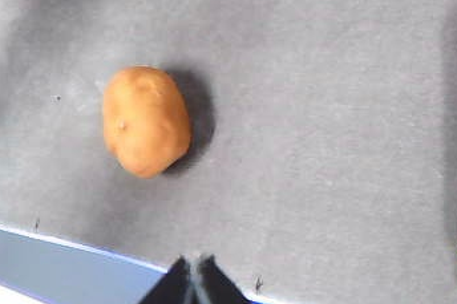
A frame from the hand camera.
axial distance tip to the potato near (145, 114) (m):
0.289
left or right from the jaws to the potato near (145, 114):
left
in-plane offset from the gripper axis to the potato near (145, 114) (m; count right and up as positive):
(-0.037, -0.053)
